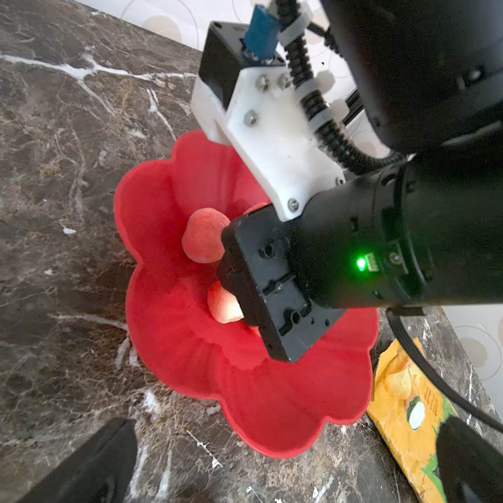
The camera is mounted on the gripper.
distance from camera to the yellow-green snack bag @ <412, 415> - 33.7 centimeters
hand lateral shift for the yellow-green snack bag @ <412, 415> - 13.9 centimeters to the right
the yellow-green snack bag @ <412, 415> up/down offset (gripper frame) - 20.6 centimeters down
